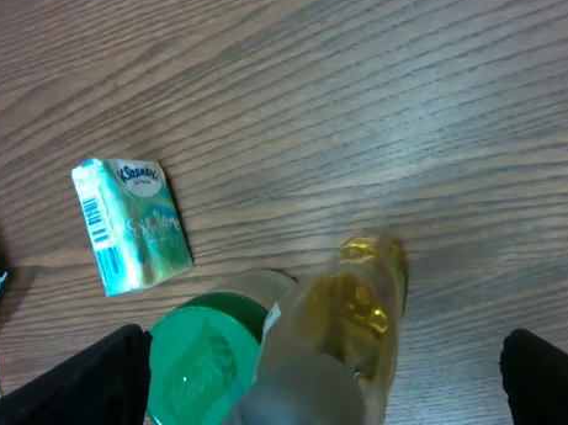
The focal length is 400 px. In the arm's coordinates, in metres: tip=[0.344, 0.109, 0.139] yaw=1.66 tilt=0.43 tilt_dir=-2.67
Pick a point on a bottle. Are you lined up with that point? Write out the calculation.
Bottle: pixel (333, 319)
Where the gripper would land: (348, 318)
Offset right in the image ≈ -0.004 m
Offset up in the image ≈ -0.001 m
Image right, in the arm's axes = (cos(yaw), sin(yaw)) = (cos(1.66), sin(1.66)) = (-0.089, 0.996)
Image up, in the arm's axes = (-sin(yaw), cos(yaw)) = (-0.996, -0.089)
Move = offset right × image right + offset up × image up = -0.004 × (-0.089, 0.996) + (-0.001) × (-0.996, -0.089) = (0.001, -0.004) m
New position = tip + move = (0.344, 0.109) + (0.001, -0.004) = (0.345, 0.105) m
Length of the move = √(0.001² + (-0.004)²) = 0.004 m
Lined up (within 0.02 m)? 0.004 < 0.02, so yes
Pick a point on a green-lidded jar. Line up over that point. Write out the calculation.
Green-lidded jar: pixel (207, 333)
Where the gripper would land: (348, 318)
Offset right in the image ≈ -0.068 m
Offset up in the image ≈ -0.025 m
Image right, in the arm's axes = (cos(yaw), sin(yaw)) = (cos(1.66), sin(1.66)) = (-0.089, 0.996)
Image up, in the arm's axes = (-sin(yaw), cos(yaw)) = (-0.996, -0.089)
Move = offset right × image right + offset up × image up = -0.068 × (-0.089, 0.996) + (-0.025) × (-0.996, -0.089) = (0.031, -0.066) m
New position = tip + move = (0.344, 0.109) + (0.031, -0.066) = (0.375, 0.043) m
Length of the move = √(0.031² + (-0.066)²) = 0.073 m
Lined up before moving (within 0.02 m)? 0.073 ≥ 0.02, so no
